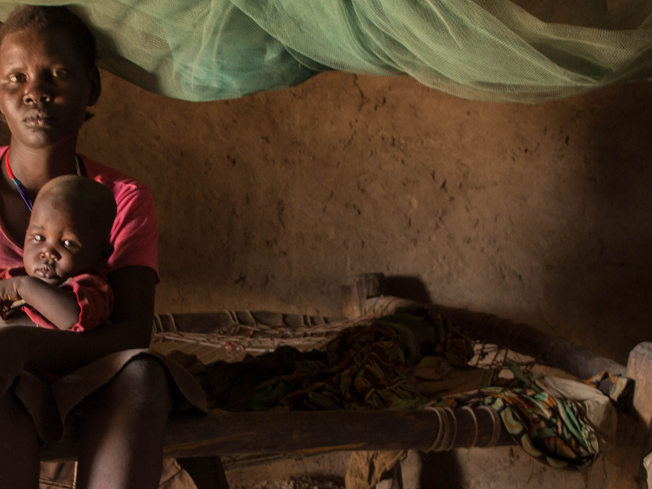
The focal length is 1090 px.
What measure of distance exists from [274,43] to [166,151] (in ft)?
4.07

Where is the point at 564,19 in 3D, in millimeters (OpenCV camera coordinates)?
(529, -505, 2545)

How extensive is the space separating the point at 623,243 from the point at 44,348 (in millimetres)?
2195

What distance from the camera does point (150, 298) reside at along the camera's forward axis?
2.18 metres

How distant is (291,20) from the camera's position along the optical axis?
2.53 meters

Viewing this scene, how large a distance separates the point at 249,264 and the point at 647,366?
1749 millimetres

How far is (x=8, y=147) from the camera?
2.37 metres

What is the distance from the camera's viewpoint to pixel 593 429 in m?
2.38

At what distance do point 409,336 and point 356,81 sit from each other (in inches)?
46.1

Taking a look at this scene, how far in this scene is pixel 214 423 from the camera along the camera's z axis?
7.24 feet

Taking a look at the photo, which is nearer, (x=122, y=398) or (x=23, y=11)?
(x=122, y=398)

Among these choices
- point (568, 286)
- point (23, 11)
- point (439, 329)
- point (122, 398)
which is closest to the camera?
point (122, 398)

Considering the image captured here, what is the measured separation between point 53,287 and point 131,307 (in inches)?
6.7

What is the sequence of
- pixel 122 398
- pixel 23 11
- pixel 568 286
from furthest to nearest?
pixel 568 286, pixel 23 11, pixel 122 398

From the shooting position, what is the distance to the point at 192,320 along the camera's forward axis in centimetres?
354

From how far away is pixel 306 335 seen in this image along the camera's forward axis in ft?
11.3

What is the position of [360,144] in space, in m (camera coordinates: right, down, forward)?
(0.11, -0.35, 3.84)

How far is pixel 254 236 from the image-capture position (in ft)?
12.8

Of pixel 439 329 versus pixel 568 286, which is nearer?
pixel 439 329

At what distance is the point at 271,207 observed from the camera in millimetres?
3891

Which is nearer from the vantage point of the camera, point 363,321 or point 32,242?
point 32,242

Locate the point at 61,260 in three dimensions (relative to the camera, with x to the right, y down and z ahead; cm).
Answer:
(-51, 3, 204)

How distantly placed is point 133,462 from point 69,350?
25 centimetres
